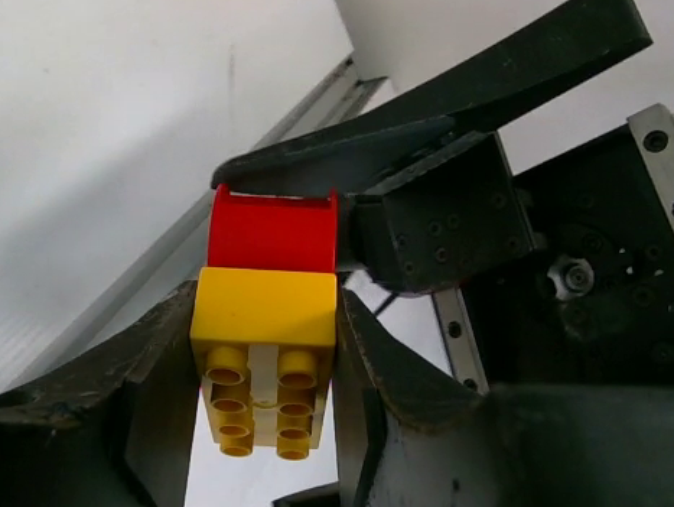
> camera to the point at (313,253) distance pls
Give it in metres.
Approximately 0.142 metres
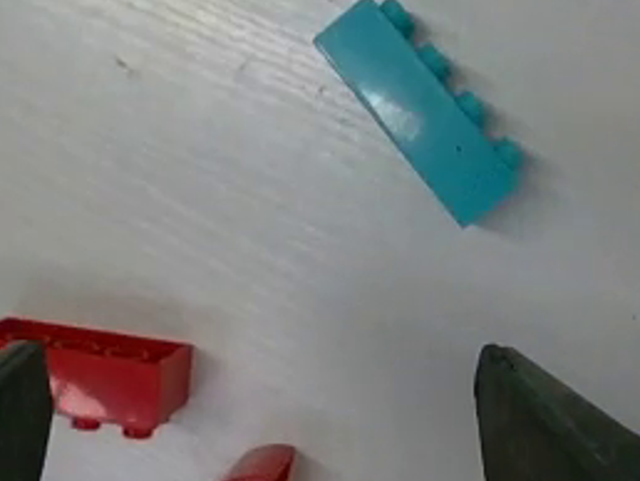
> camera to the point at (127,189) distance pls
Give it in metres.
Approximately 0.300 metres
